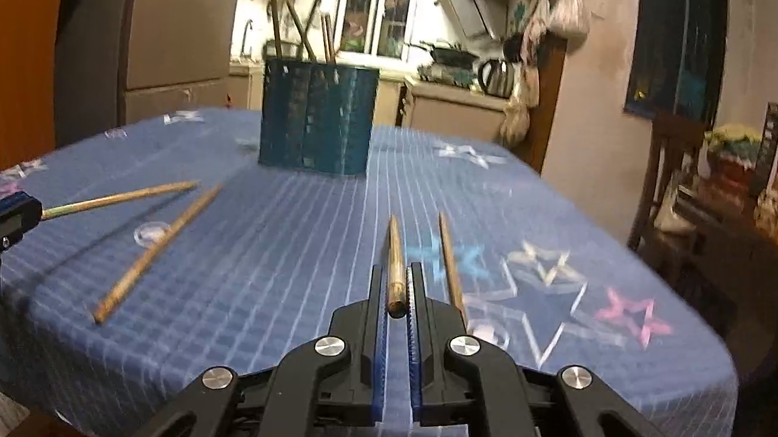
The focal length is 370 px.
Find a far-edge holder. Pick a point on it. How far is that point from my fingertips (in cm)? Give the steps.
Where the fingertips would meet: pixel (396, 278), depth ≈ 12.9 cm
Far-edge holder: pixel (316, 118), depth ≈ 43.0 cm
Forward = object depth − fingertip depth = 43.0 − 12.9 = 30.1 cm
Right of the fingertips ≈ -9.3 cm
Down from the fingertips ≈ -10.8 cm
Distance = √(forward² + right² + down²) = √(30.1² + (-9.3)² + (-10.8)²) = 33.3 cm
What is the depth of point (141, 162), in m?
0.39
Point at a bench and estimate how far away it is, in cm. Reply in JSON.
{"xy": [289, 266], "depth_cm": 24.5}
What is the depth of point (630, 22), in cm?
128.3
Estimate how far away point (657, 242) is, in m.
1.33
